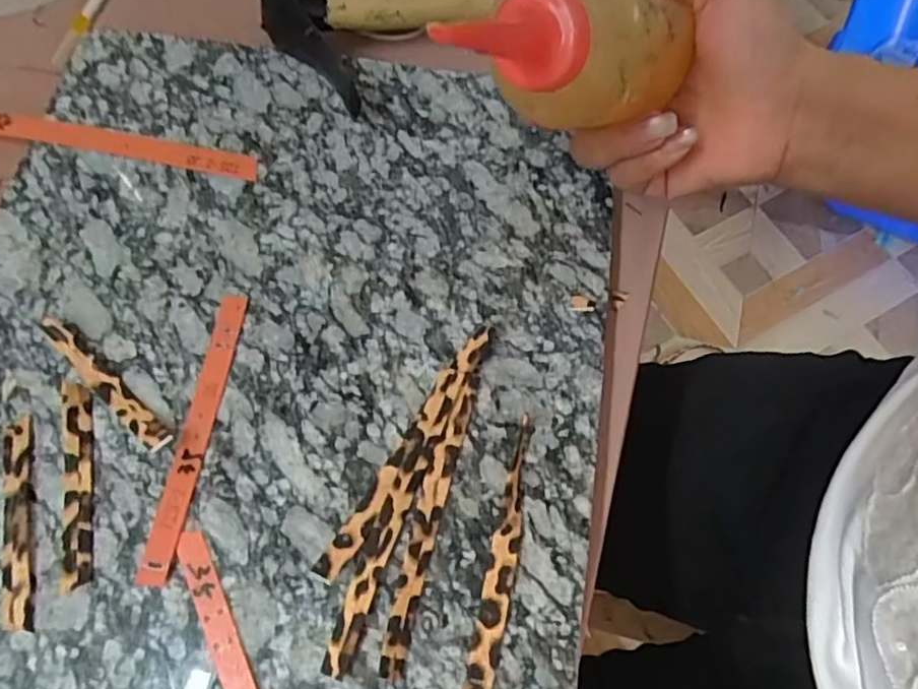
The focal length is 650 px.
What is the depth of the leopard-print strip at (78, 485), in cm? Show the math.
Endpoints: (78, 381), (78, 588)
Real size ≈ 8.7 cm
Apparent size = 588 − 381 = 207 px
Distance = focal length × real size ÷ apparent size = 650 × 8.7 ÷ 207 = 27.3 cm
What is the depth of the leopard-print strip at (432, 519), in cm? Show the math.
Endpoints: (476, 334), (385, 678)
Real size ≈ 14.9 cm
Apparent size = √((476 − 385)² + (678 − 334)²) = 356 px
Distance = focal length × real size ÷ apparent size = 650 × 14.9 ÷ 356 = 27.2 cm
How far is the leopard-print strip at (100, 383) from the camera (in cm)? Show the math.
Endpoints: (43, 319), (165, 446)
Real size ≈ 7.7 cm
Apparent size = √((165 − 43)² + (446 − 319)²) = 176 px
Distance = focal length × real size ÷ apparent size = 650 × 7.7 ÷ 176 = 28.4 cm
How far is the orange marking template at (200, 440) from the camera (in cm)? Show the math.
Endpoints: (236, 295), (150, 586)
Real size ≈ 13.2 cm
Apparent size = √((236 − 150)² + (586 − 295)²) = 303 px
Distance = focal length × real size ÷ apparent size = 650 × 13.2 ÷ 303 = 28.3 cm
